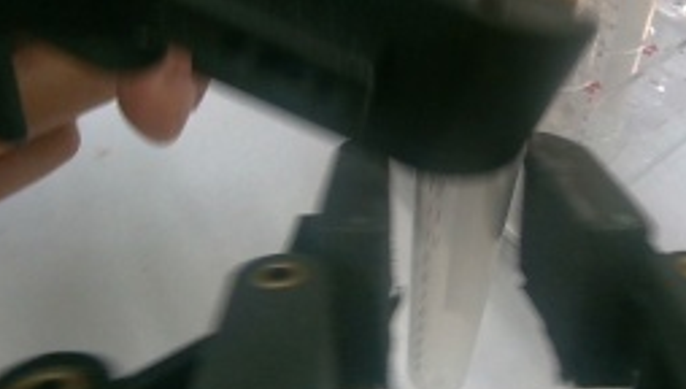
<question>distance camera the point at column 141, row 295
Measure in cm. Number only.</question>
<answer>22</answer>
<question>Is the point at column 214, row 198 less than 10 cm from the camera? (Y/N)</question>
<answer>N.</answer>
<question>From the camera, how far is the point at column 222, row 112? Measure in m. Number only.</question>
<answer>0.28</answer>
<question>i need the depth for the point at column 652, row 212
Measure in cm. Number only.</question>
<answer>21</answer>
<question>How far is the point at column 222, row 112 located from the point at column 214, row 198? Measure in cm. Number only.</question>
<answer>5</answer>
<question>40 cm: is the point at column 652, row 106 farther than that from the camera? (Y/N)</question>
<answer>N.</answer>
